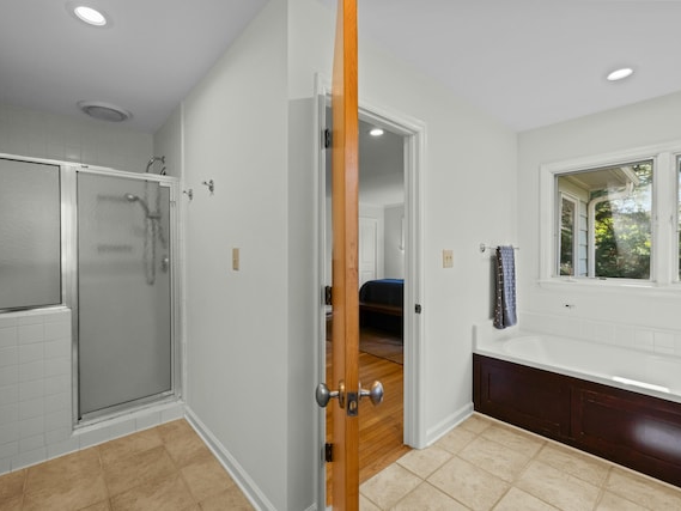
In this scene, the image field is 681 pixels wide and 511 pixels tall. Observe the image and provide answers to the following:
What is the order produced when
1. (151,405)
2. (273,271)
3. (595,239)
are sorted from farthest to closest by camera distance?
(595,239), (151,405), (273,271)

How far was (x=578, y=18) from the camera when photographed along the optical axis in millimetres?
1596

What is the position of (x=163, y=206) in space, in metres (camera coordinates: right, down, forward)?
(-1.35, -0.38, 2.47)

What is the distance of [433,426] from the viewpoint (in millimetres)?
2164

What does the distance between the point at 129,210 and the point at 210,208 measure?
2.46 ft

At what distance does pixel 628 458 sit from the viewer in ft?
6.16

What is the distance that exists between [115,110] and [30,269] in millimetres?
1400

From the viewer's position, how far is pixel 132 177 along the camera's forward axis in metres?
2.35

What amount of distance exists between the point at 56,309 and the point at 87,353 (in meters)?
0.36

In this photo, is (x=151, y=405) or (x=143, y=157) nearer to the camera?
(x=151, y=405)

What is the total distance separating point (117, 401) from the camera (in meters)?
2.28

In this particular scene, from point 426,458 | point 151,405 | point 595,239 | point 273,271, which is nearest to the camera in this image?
point 273,271

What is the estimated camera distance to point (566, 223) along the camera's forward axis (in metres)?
3.02

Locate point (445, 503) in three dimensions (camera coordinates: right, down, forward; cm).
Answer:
(53, 124, 163)

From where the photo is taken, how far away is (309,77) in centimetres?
143

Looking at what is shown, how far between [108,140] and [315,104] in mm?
2597

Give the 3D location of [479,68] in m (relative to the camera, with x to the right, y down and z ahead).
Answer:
(0.86, -1.16, 2.02)

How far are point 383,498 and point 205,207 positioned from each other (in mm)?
1982

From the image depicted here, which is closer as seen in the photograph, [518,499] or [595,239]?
[518,499]

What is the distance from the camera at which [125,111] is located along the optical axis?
8.66 ft

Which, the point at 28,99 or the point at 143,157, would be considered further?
the point at 143,157

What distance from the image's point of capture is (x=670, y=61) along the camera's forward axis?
6.32 ft

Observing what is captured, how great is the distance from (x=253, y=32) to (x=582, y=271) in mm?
3156
